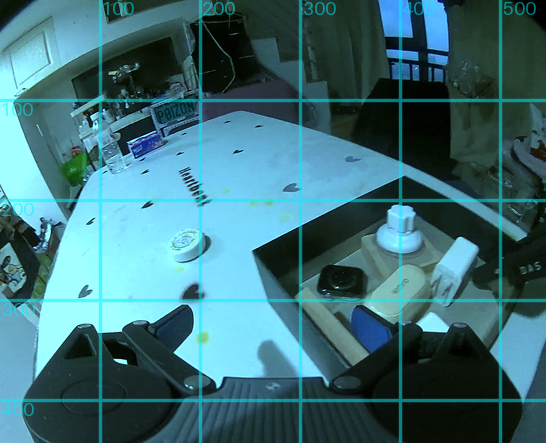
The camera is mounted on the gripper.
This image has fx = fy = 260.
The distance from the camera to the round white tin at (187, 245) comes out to 30.5 centimeters.
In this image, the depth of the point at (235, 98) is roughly 155.0 centimeters.
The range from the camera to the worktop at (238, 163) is 51.0 centimeters.
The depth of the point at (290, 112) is 178.7 centimeters.
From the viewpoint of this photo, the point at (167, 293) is 27.2 centimeters away.
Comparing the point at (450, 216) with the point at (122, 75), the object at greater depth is the point at (122, 75).
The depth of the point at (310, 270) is 24.5 centimeters.
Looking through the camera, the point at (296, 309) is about 15.7 centimeters away.
